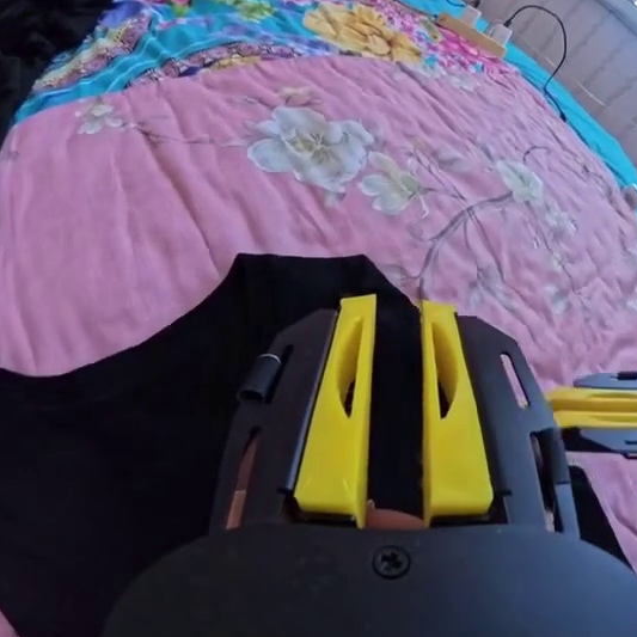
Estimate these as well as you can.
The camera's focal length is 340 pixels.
<question>Which of the two, the spot at (130,275) or the spot at (300,104), is further from the camera?
A: the spot at (300,104)
B: the spot at (130,275)</question>
<answer>A</answer>
<question>The spot at (586,575) is how far from the camera?
A: 0.9in
B: 2.2in
C: 1.4in</question>
<answer>C</answer>
<question>How far does the spot at (599,181) lie from the point of view of this shot?
A: 18.8in
B: 10.6in
C: 33.6in</question>
<answer>A</answer>
